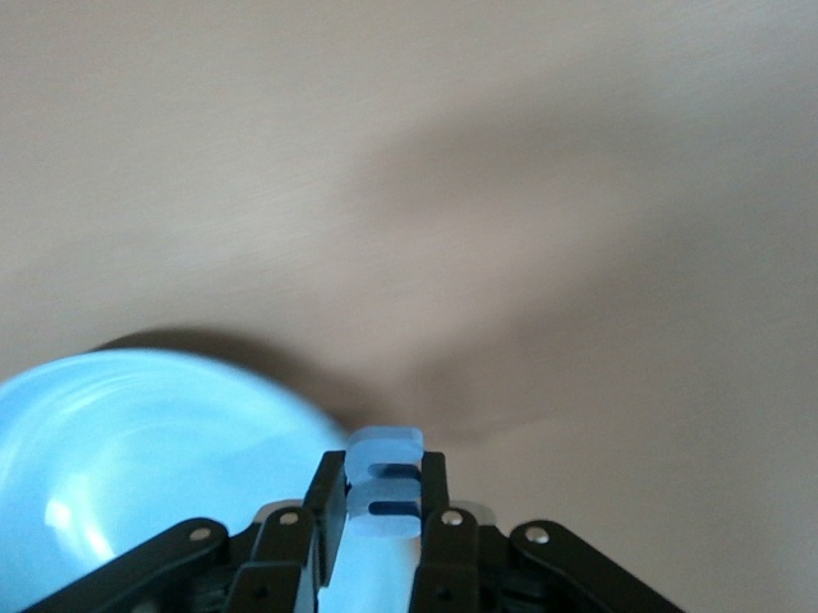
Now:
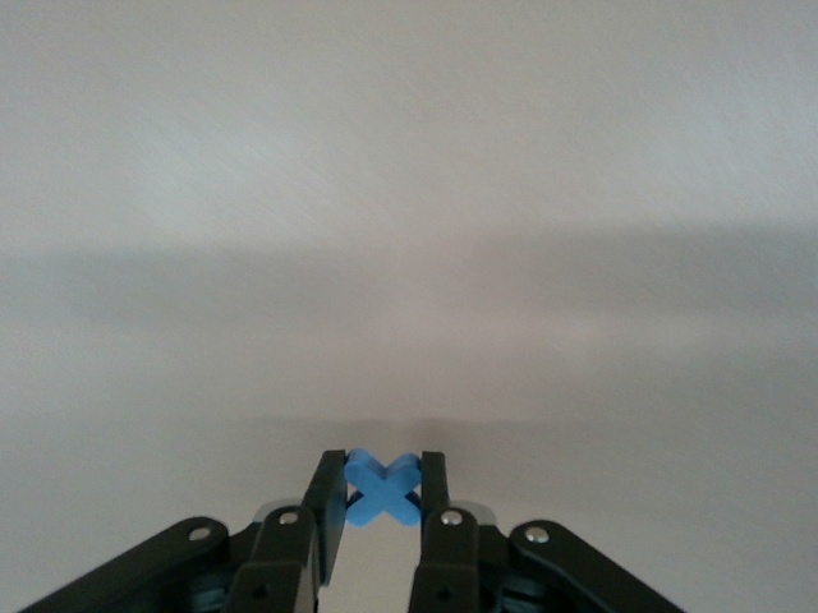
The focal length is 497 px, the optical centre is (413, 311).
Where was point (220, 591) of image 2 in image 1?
on the gripper
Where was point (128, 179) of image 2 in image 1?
[663, 179]
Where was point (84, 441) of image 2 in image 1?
[647, 468]
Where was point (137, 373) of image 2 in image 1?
[700, 378]
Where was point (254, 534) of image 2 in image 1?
on the gripper
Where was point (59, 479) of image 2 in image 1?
[622, 517]
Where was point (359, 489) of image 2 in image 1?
moved
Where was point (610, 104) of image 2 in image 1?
out of view
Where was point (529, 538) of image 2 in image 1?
on the gripper
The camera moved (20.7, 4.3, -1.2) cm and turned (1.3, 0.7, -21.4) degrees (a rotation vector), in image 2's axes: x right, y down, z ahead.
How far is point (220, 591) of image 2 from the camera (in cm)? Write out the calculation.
Same point in image 1: it moves with the camera, so can't triangulate
Depth by eye: about 10.6 cm
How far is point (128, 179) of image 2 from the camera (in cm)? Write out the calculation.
Same point in image 1: (663, 179)
Lens distortion: small
Without the rotation = (663, 179) rotated by (-1.3, -0.7, 21.4) degrees = (683, 289)
Shift in x = 683 - 128 = 555 px
Pixels from centre = 683 - 413 = 270 px
Depth = (focal length * move right - pixels from centre * move ahead) / shift = (497 * 20.7 - 270 * (-1.2)) / 555 = (10287.9 - (-324)) / 555 = 10611.9 / 555 = 19.1 cm
